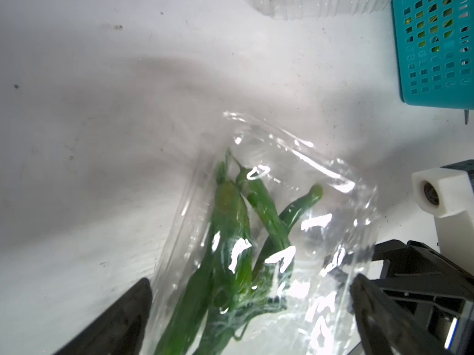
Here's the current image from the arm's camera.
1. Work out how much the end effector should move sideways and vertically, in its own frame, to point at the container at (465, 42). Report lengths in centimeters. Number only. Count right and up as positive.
23.4, 11.0
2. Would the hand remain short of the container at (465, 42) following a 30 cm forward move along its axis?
no
